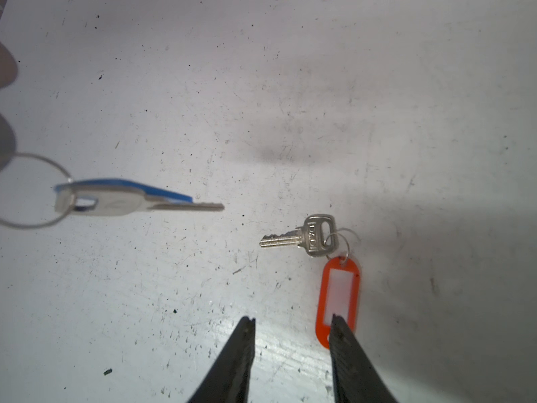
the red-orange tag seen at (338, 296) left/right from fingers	Right by 2.9 centimeters
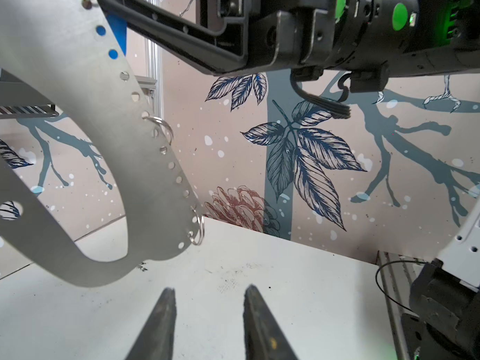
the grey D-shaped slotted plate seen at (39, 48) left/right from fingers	Left by 7.2 centimeters
